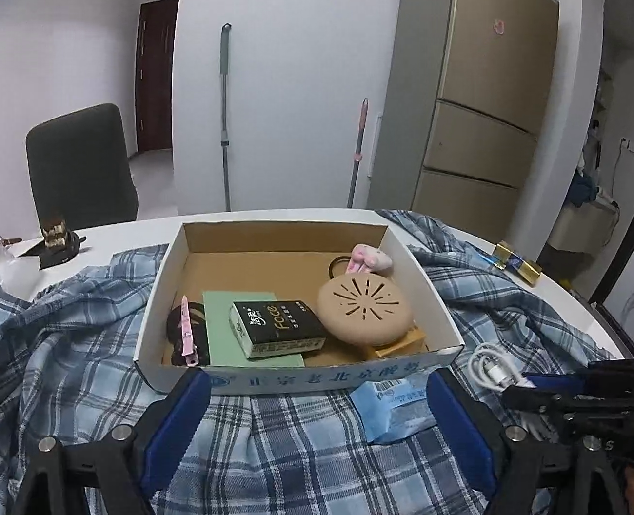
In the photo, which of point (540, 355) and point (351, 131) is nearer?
point (540, 355)

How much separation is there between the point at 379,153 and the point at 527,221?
83.2cm

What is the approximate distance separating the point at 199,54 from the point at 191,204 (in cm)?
71.8

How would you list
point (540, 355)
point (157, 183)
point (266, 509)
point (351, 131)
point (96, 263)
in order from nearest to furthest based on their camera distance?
point (266, 509)
point (540, 355)
point (96, 263)
point (351, 131)
point (157, 183)

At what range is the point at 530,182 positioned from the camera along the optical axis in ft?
3.911

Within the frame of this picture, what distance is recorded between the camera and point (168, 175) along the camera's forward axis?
9.268 feet

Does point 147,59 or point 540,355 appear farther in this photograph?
point 147,59

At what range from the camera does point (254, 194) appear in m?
1.401

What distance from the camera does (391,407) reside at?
17.0 centimetres

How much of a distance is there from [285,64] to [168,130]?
295.9 cm

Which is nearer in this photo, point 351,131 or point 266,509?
point 266,509

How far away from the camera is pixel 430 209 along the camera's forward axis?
1041 mm

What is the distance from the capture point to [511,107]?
82.9cm

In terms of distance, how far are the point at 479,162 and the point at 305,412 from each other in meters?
1.076

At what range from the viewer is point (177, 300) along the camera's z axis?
0.259 metres

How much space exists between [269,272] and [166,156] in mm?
3850

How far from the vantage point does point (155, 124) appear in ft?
10.546

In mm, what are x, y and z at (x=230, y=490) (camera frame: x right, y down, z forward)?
(-51, 132, 128)

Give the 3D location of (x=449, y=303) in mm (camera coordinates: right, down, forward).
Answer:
(146, 48, 305)

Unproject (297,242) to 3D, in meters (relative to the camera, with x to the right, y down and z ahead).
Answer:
(-0.022, -0.018, 0.340)

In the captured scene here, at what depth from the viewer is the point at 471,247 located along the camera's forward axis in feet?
1.295

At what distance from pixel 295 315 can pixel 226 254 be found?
5.51 inches

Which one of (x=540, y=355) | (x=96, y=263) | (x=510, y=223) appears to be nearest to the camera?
(x=540, y=355)
